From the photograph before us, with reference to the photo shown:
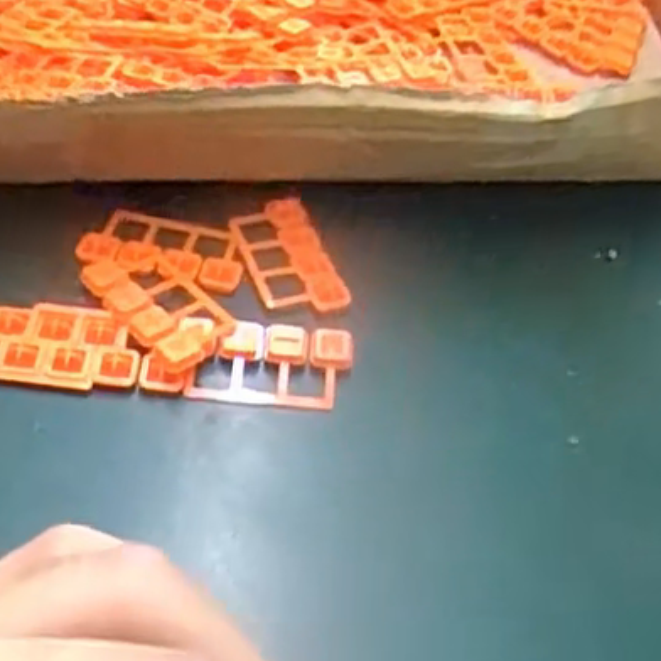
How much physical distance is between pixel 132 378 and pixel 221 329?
0.032 metres

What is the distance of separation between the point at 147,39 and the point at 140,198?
6.9 centimetres

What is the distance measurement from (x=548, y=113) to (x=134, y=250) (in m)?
0.142

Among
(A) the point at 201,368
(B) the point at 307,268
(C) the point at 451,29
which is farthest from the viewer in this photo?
(C) the point at 451,29

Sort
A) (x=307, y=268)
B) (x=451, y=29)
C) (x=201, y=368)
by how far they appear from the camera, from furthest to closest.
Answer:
(x=451, y=29), (x=307, y=268), (x=201, y=368)

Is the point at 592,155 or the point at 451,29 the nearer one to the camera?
the point at 592,155

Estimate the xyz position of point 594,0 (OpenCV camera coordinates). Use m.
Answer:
(0.117, -0.147, 0.470)

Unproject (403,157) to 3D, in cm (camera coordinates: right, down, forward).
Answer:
(2.5, -5.8, 35.4)

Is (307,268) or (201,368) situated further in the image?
(307,268)

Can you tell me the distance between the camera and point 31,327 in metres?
0.318

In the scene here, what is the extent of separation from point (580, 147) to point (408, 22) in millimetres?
118

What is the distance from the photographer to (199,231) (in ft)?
1.177

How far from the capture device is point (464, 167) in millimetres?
365

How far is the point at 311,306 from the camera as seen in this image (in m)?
0.343

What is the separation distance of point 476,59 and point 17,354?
0.230 m

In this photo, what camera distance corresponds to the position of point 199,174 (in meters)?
0.356

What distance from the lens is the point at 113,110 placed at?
32.2 centimetres

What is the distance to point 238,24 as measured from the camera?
420 mm

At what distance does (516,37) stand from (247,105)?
0.174m

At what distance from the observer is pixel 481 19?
1.492 feet

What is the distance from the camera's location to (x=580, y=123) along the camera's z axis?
34.6 cm

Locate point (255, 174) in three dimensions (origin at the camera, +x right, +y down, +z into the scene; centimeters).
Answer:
(-2.6, -5.4, 35.9)
